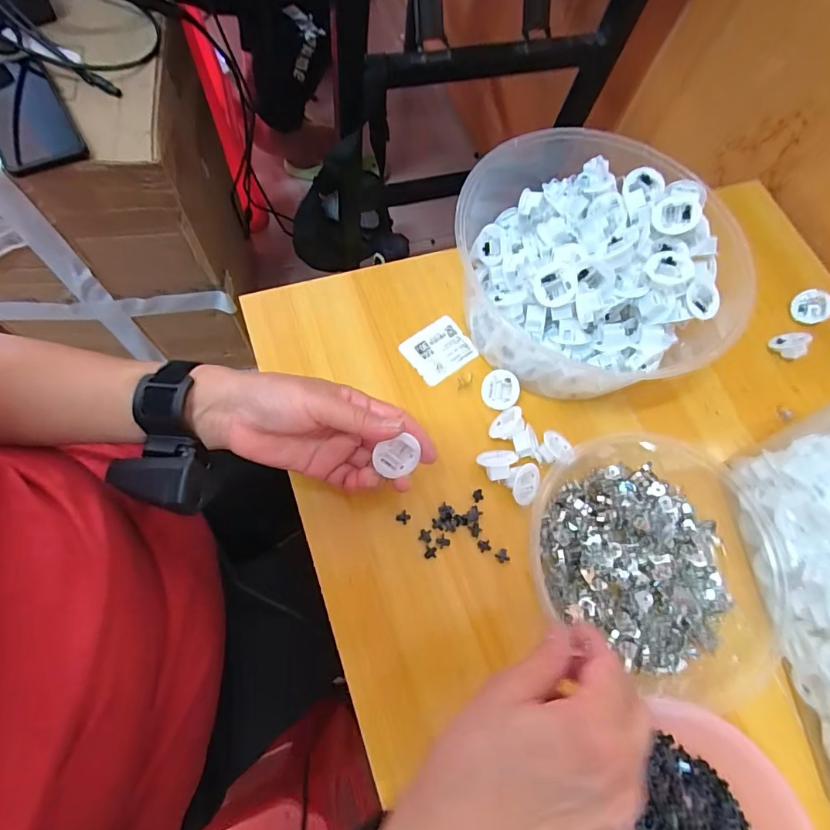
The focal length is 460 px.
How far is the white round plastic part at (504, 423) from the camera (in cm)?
37.8
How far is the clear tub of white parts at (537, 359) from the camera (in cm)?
39.0
